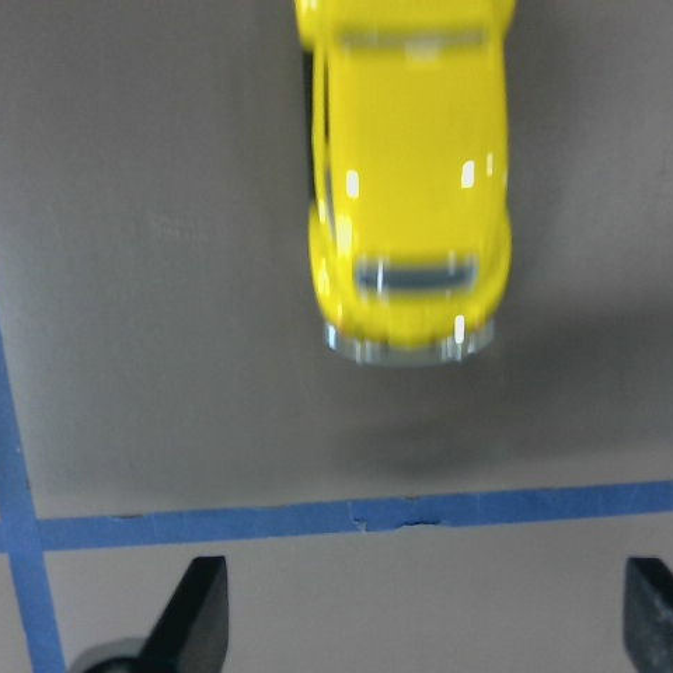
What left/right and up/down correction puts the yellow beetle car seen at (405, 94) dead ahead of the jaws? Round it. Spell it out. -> left by zero inches / up by four inches
